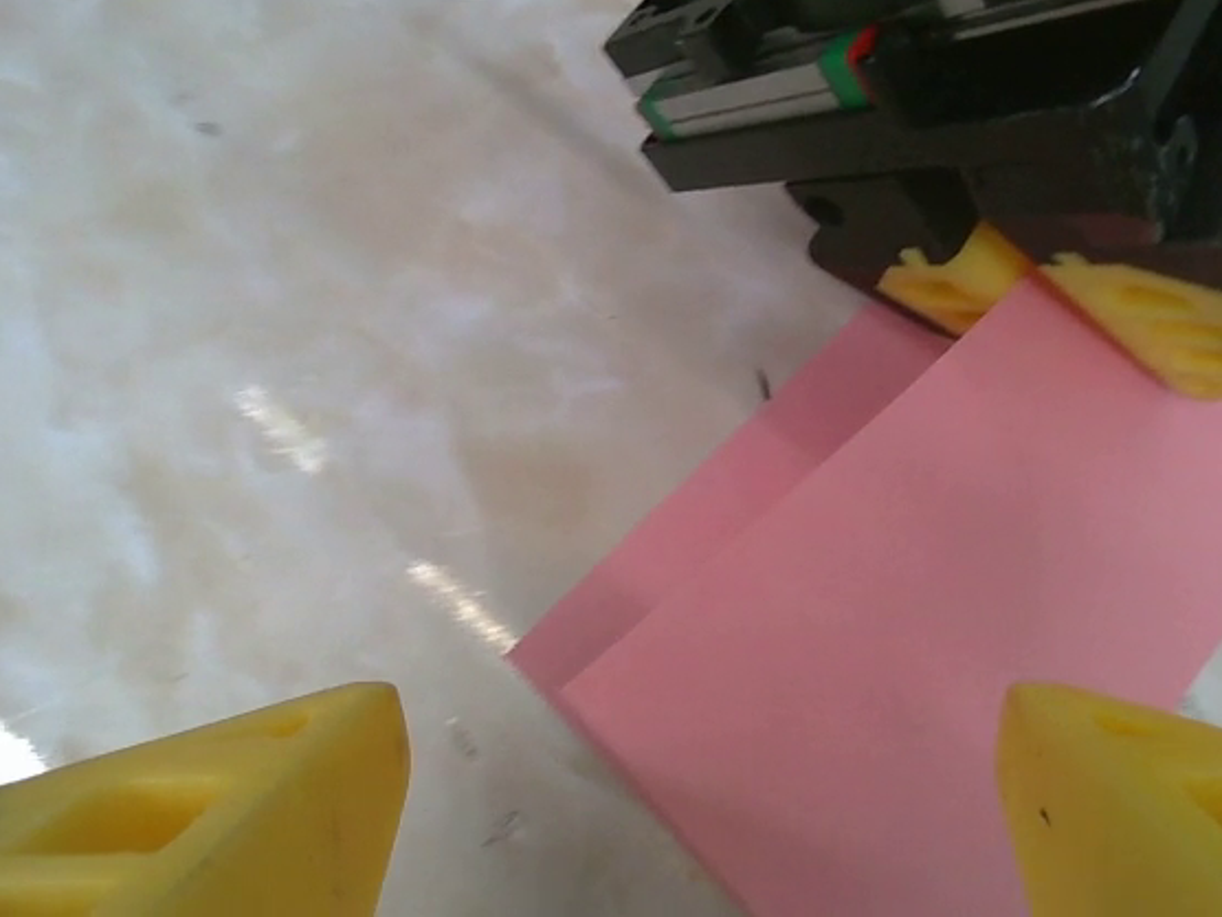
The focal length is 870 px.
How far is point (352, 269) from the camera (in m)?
0.173
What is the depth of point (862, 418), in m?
0.177
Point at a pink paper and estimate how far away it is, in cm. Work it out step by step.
Location: (871, 361)
Endpoints: (534, 685), (910, 324)
Apparent size = sqrt((910 - 534)^2 + (685 - 324)^2) = 521 px
Real size ≈ 10.5 cm
Distance = focal length * real size / apparent size = 870 * 10.5 / 521 = 17.5 cm
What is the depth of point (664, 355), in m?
0.176
